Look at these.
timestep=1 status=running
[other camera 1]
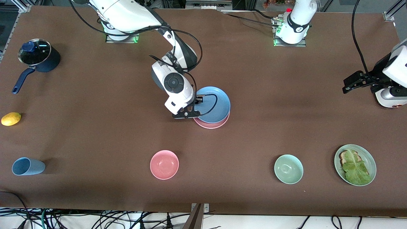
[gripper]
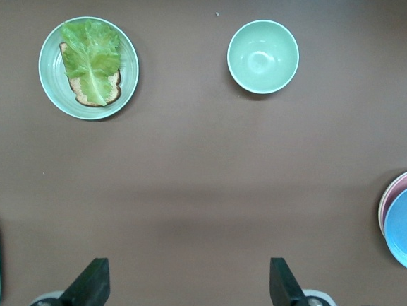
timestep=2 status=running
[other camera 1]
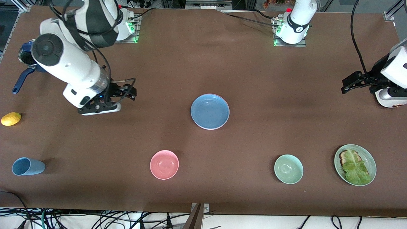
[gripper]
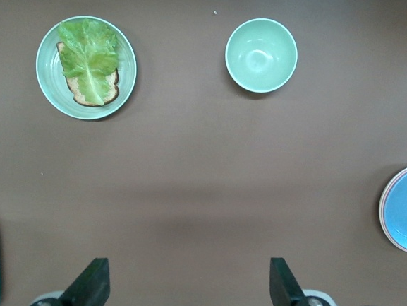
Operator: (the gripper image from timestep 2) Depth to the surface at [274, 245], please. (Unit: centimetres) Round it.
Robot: about 59 cm
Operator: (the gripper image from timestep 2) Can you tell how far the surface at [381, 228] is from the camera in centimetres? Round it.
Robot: about 58 cm
